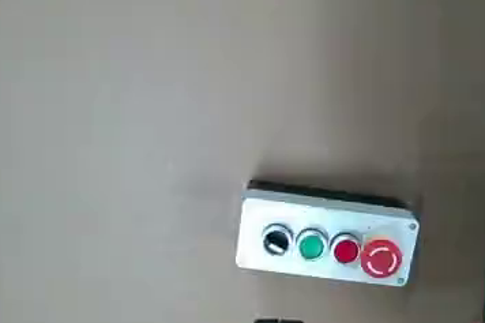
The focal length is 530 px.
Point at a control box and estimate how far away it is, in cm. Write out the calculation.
Location: (301, 231)
Edges: (239, 223), (415, 245)
Span in pixels = √((415 − 239)² + (245 − 223)²) = 177 px
Physical span ≈ 17.1 cm
Depth = focal length × physical span / span in pixels = 530 × 17.1 / 177 = 51.2 cm
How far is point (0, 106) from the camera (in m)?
0.524
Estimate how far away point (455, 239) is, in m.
0.589
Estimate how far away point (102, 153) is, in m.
0.542
